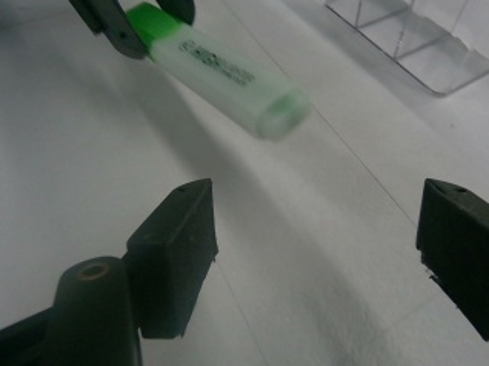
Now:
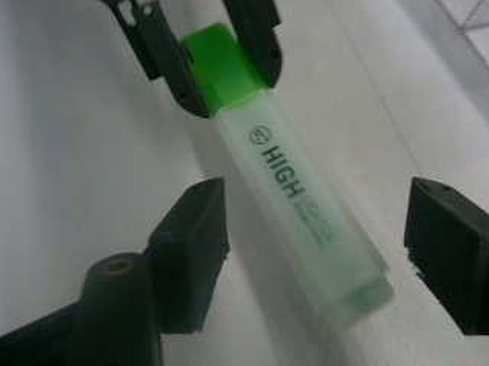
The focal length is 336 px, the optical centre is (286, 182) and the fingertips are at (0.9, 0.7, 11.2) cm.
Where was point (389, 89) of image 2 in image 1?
[304, 81]
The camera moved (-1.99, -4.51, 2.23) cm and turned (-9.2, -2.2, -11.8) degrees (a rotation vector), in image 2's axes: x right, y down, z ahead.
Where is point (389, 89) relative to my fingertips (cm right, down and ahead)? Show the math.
In image 1: (304, 81)
Lens distortion: small
Without the rotation = (304, 81) rotated by (9.2, 2.2, 11.8) degrees = (346, 26)
Parallax in y = 26 - 89 = -63 px
Pixels from centre = 26 - 182 = -156 px
Depth = (focal length × move down - pixels from centre × move ahead) / parallax = (336 × (-4.51) - (-156) × 2.23) / (-63) = (-1515.36 - (-347.88)) / (-63) = -1167.48 / (-63) = 18.5 cm
Right of the camera = (x - centre x) × depth / focal length = (389 - 286) × 18.5 / 336 = 5.7 cm
Down from the camera = (y - centre y) × depth / focal length = (89 - 182) × 18.5 / 336 = -5.1 cm
Offset = (right, down, depth) - fingertips = (5.7, -5.1, 18.5) - (0.9, 0.7, 11.2) = (4.8, -5.8, 7.3) cm
Would the fingertips close on that exact spot? no
